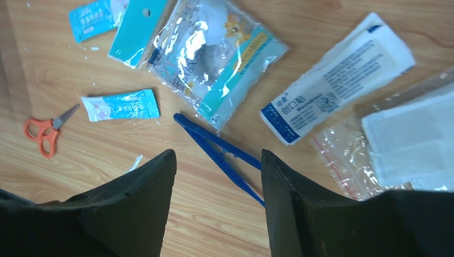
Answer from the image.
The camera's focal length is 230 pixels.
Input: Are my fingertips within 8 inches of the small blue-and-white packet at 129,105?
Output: yes
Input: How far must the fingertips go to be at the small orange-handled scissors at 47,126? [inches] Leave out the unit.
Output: 7.7
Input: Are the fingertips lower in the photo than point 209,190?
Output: no
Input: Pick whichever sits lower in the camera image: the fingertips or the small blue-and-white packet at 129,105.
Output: the fingertips
